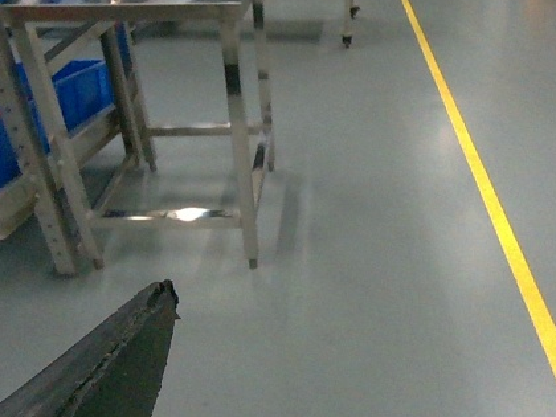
Looking at this photo, what's the depth of the spot at pixel column 212, row 279? Measure in feet. No need to be exact.

5 ft.

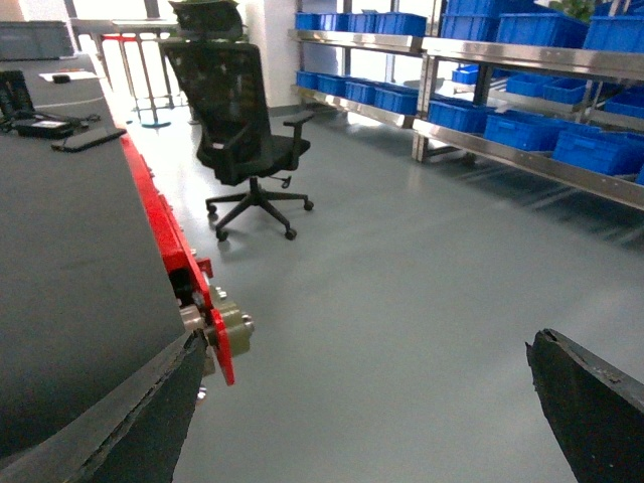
Looking at this photo, what's the depth of the spot at pixel column 235, row 107? Measure in feet. No need to be exact.

6 ft.

